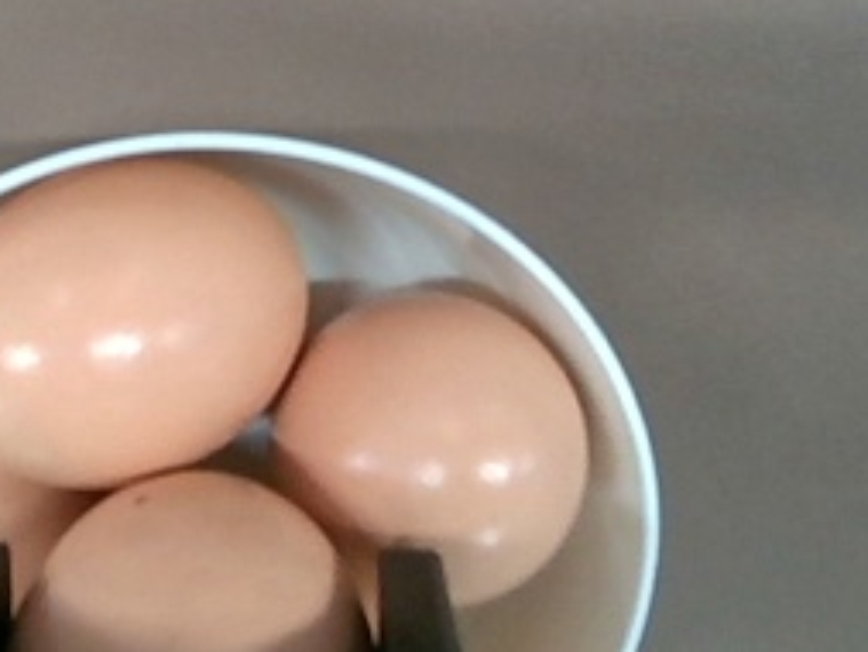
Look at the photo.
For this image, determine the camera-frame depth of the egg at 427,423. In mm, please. 163 millimeters.
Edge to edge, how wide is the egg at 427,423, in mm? 39 millimeters.
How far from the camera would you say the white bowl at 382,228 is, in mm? 190 millimeters.
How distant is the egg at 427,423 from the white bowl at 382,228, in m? 0.035 meters.
